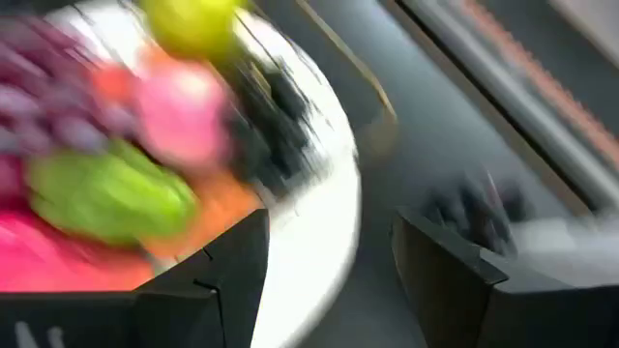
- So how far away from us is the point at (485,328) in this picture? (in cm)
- about 6.0 cm
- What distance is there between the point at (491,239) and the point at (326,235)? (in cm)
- about 14.2 cm
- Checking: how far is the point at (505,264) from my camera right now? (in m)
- about 0.067 m
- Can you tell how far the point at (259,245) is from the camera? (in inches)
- about 3.5 in
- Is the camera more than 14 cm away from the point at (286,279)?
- yes
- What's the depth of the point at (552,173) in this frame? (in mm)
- about 340 mm
